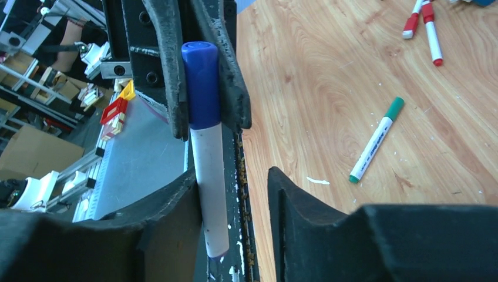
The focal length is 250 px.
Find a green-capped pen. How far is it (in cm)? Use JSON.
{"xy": [376, 140], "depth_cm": 30.9}
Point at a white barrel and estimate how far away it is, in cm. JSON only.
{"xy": [210, 194], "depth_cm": 11.3}
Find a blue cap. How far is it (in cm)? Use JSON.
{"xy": [201, 88], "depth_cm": 8.8}
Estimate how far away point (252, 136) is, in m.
0.452
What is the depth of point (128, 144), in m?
0.730
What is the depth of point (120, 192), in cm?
63.4
